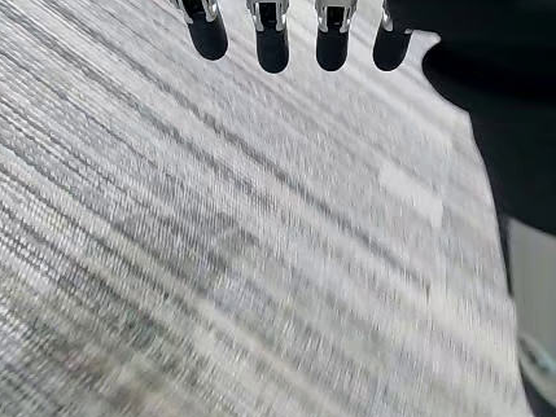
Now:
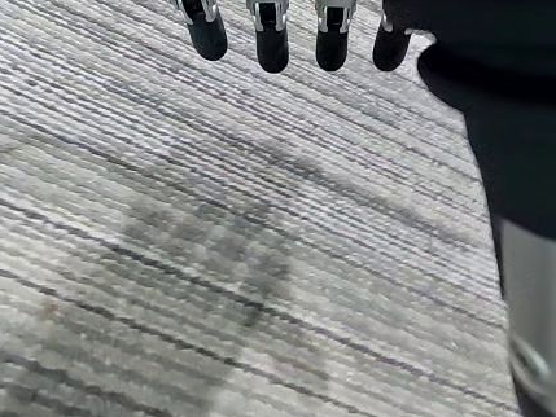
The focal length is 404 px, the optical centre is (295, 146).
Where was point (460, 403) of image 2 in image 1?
out of view
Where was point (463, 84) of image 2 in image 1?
on the gripper
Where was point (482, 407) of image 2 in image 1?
out of view
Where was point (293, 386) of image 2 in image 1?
out of view
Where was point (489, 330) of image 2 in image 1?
out of view
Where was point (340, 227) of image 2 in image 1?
out of view
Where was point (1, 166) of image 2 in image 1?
out of view
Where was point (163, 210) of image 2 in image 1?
out of view
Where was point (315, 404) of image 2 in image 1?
out of view
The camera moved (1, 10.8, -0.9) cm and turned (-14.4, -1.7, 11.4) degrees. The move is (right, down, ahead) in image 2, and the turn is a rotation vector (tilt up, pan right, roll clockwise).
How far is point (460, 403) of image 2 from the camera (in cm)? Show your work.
Match in image 1: out of view, so can't triangulate
Depth by eye ≈ 23.0 cm
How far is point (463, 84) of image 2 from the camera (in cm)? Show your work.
Match in image 1: it moves with the camera, so can't triangulate
Depth by eye ≈ 6.1 cm
